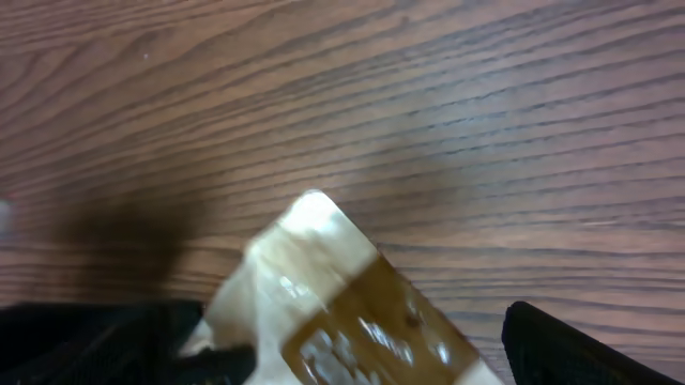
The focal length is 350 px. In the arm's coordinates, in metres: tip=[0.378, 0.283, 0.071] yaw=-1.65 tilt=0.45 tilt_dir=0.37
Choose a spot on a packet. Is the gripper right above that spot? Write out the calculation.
Packet: pixel (315, 301)
Spot straight below the gripper: (371, 259)
Error right in the picture ≈ -0.028 m
Error up in the picture ≈ -0.022 m
Picture right, in the arm's axes = (cos(yaw), sin(yaw)) = (cos(-1.65), sin(-1.65)) = (-0.079, -0.997)
Picture up, in the arm's axes = (-sin(yaw), cos(yaw)) = (0.997, -0.079)
Move = error right × picture right + error up × picture up = -0.028 × (-0.079, -0.997) + (-0.022) × (0.997, -0.079) = (-0.020, 0.030) m
Goal = tip + move = (0.378, 0.283) + (-0.020, 0.030) = (0.358, 0.313) m
Distance to move = √((-0.020)² + 0.030²) = 0.036 m
Lined up (within 0.02 m)? 0.036 ≥ 0.02, so no
